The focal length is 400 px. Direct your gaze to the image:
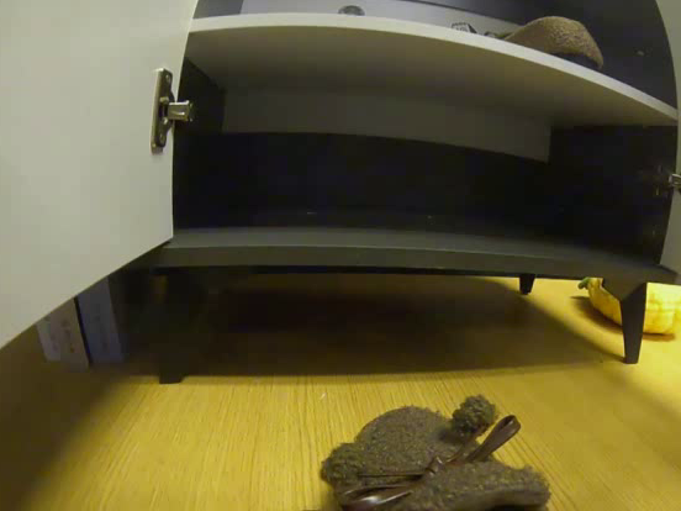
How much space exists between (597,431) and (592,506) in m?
0.092

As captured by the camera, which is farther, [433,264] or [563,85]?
[563,85]

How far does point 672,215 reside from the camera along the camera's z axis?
30.0 centimetres

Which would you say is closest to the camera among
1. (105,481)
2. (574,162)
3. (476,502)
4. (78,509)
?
(476,502)

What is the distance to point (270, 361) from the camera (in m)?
0.328

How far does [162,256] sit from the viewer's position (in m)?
0.241

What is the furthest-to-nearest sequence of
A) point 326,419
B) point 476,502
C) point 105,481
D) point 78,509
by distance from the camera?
point 326,419 → point 105,481 → point 78,509 → point 476,502

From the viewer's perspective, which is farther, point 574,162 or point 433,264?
point 574,162

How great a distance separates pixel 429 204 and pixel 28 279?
0.492m

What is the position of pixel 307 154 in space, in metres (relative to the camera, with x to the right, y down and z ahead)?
(-0.043, -0.152, 0.506)

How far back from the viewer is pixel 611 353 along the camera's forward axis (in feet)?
1.216

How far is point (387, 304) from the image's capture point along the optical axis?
0.482 m

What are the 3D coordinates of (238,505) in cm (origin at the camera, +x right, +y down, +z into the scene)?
(-5.7, 14.5, 16.3)

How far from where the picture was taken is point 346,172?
51.5 centimetres

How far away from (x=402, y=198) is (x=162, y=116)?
14.52 inches

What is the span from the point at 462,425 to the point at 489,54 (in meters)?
0.309

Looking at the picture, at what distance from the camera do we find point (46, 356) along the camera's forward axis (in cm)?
29.2

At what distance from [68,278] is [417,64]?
0.344 m

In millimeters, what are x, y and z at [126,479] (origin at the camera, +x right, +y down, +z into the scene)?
(-131, 139, 171)

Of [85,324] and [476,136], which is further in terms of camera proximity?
[476,136]

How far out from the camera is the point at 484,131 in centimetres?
51.5

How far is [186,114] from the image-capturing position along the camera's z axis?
234 millimetres

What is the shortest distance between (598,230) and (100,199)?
19.89 inches
